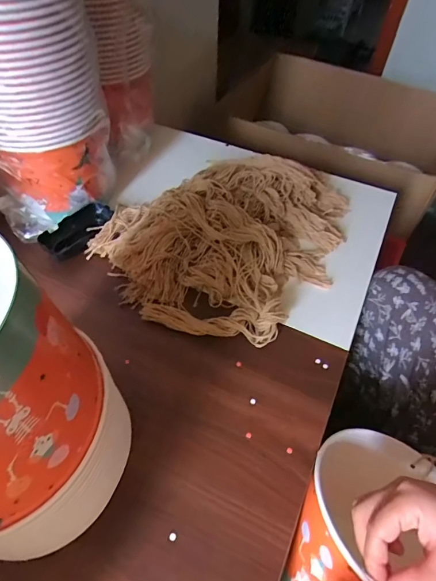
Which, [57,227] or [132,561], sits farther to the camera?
[57,227]

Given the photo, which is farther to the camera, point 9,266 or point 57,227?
point 57,227

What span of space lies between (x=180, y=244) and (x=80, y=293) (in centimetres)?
14.6

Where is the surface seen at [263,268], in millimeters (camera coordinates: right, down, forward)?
(61, -29, 489)

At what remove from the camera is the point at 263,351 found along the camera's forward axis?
438mm

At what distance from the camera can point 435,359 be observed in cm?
43.9

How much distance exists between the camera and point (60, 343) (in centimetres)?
21.7

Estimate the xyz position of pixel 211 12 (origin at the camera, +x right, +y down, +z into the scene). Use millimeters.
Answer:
(-17, -728, 961)

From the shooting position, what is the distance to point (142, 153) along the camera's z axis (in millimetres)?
655

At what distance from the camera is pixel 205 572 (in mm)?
307

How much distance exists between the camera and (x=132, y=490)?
338 millimetres

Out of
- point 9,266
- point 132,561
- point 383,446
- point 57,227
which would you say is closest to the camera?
point 9,266

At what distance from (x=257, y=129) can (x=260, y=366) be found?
2.566 ft

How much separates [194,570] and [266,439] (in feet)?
0.418

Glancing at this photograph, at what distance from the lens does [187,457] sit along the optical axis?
1.189 ft

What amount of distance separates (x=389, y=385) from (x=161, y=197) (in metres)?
0.403

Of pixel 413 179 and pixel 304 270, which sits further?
pixel 413 179

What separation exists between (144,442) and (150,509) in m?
0.061

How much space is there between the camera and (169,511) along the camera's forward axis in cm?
33.2

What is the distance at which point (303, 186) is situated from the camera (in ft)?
1.856

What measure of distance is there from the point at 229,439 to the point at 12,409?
9.58 inches

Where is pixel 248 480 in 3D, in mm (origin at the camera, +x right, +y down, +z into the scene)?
(29, 183, 353)

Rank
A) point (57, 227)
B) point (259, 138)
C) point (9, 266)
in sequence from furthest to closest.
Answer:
point (259, 138)
point (57, 227)
point (9, 266)
